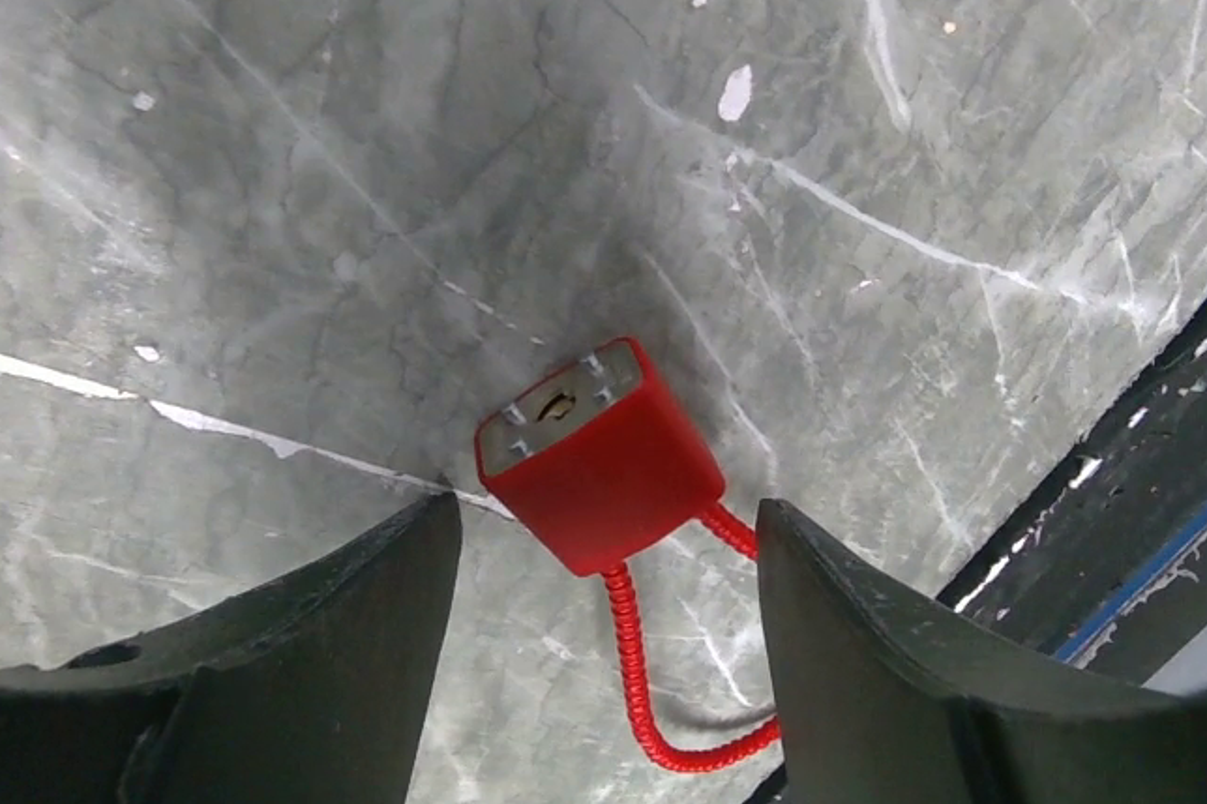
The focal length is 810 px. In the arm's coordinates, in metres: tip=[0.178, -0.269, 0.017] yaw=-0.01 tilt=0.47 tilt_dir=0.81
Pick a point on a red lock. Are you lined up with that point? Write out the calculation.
Red lock: at (596, 465)
Spot straight below the gripper: (604, 510)
Offset right in the image ≈ -0.003 m
Offset up in the image ≈ 0.016 m
Image right, in the arm's axes = (cos(yaw), sin(yaw)) = (cos(-0.01), sin(-0.01)) = (1.000, -0.010)
Image up, in the arm's axes = (-sin(yaw), cos(yaw)) = (0.010, 1.000)
Move = offset right × image right + offset up × image up = -0.003 × (1.000, -0.010) + 0.016 × (0.010, 1.000) = (-0.003, 0.016) m
Goal = tip + move = (0.178, -0.269) + (-0.003, 0.016) = (0.175, -0.253) m
Distance to move = √((-0.003)² + 0.016²) = 0.016 m
Lined up (within 0.02 m)? 0.016 < 0.02, so yes
